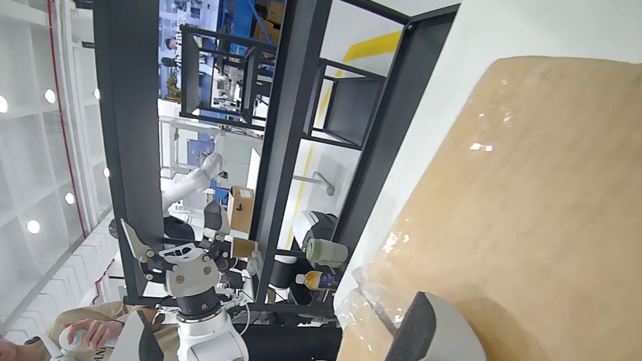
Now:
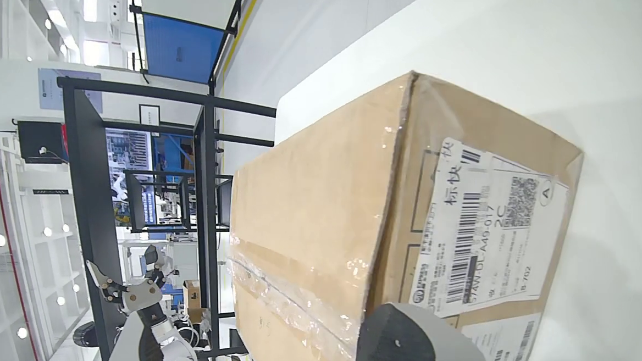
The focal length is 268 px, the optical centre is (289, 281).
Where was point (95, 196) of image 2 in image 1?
[129, 62]
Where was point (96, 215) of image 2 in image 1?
[128, 94]
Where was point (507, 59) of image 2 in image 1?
out of view
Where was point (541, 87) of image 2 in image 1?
out of view
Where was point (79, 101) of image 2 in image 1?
out of view
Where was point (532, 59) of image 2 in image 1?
out of view
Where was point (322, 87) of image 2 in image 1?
out of view
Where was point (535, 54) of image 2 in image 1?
out of view
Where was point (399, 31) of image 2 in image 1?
out of view
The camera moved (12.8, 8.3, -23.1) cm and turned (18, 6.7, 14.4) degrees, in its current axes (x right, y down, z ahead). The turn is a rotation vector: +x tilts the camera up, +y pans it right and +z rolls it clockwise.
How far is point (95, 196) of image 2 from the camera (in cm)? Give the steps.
Same point in image 1: (129, 62)
Lens distortion: too large to triangulate
Depth ≈ 73.8 cm
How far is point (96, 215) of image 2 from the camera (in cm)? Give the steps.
Same point in image 1: (128, 94)
Lens distortion: too large to triangulate
Depth ≈ 74.1 cm
